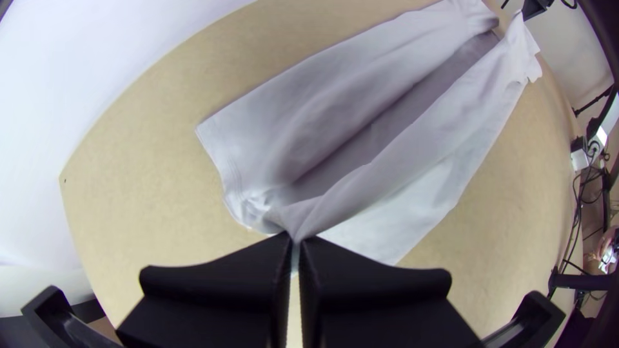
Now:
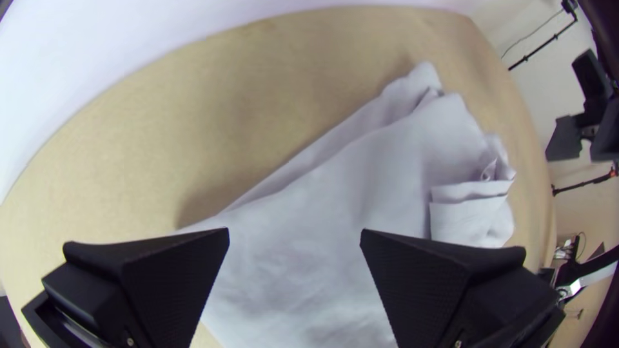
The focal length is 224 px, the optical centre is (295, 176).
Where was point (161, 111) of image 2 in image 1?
[290, 12]
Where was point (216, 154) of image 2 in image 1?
[335, 24]
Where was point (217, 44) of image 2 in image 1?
out of view
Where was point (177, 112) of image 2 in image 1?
[301, 12]
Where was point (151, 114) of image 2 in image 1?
[283, 14]
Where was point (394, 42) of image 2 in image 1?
out of view
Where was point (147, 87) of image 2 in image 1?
[272, 5]
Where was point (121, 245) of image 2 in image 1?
on the gripper
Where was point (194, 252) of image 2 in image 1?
on the gripper
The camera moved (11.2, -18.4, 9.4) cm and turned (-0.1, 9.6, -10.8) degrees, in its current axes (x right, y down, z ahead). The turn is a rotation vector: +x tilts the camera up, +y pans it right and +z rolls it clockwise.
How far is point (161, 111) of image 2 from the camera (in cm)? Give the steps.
In image 1: (290, 12)
Lens distortion: too large to triangulate
Depth ≈ 16.5 cm
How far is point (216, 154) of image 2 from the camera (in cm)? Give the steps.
In image 1: (335, 24)
Lens distortion: too large to triangulate
Depth ≈ 16.8 cm
